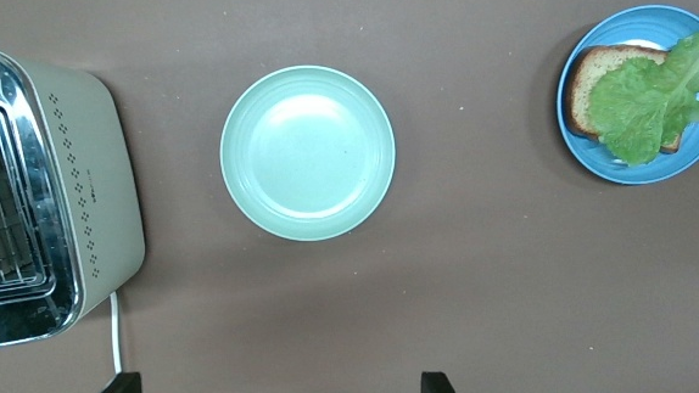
Operator: Robot, how far are your fingertips from the blue plate at x=307, y=146? Measure in centimetres.
Robot: About 41.1 cm.
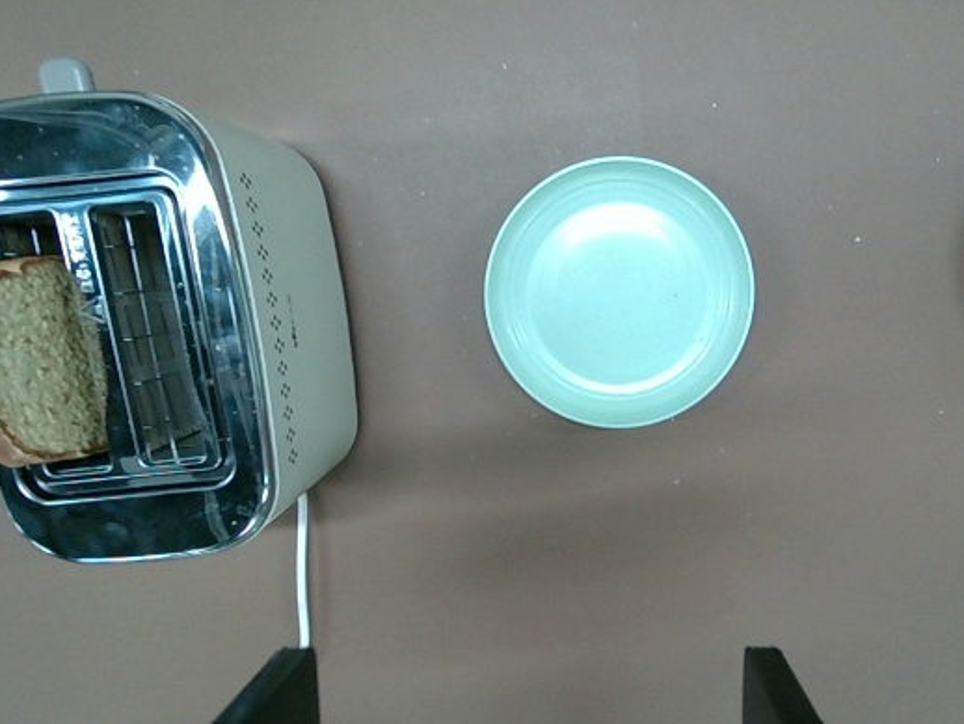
Operator: Robot, how far are your fingertips from the slice at x=41, y=367? Measure in centimetres.
Robot: About 34.4 cm.
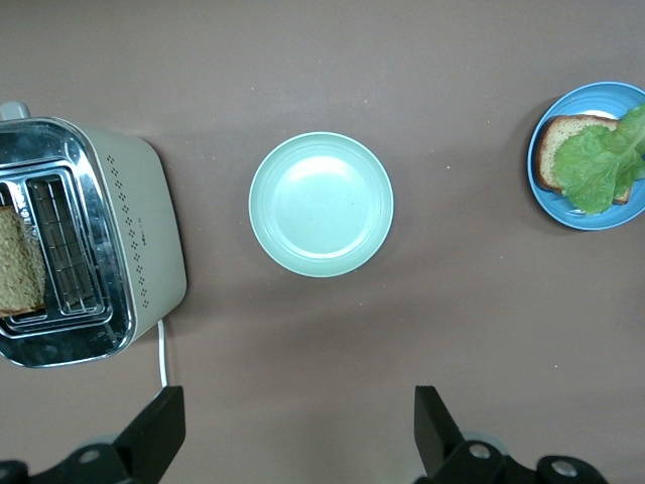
Operator: Robot, how far are your fingertips from the toaster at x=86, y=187? Measure in centimetres.
Robot: About 32.9 cm.
